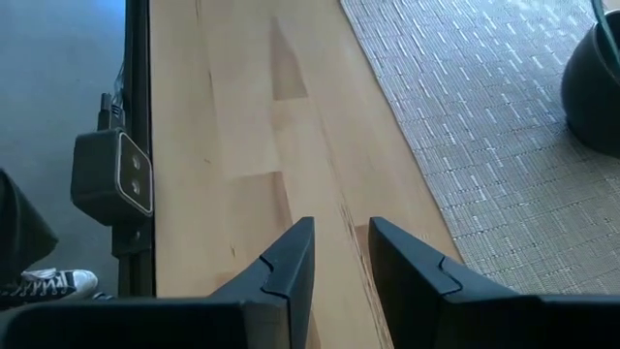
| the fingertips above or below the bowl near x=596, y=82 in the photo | Below. |
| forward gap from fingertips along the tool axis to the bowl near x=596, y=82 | 16.1 centimetres. |
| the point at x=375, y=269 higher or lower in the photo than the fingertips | Lower. |
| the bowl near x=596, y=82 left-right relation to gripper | Right. |
